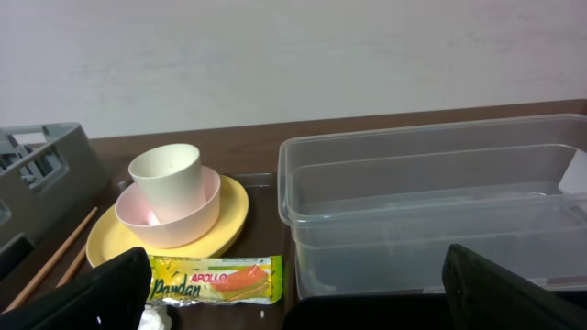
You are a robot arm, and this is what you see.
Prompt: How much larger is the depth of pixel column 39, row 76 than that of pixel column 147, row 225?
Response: 24.4cm.

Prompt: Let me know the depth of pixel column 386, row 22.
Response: 52.0cm.

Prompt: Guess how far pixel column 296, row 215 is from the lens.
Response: 21.4cm.

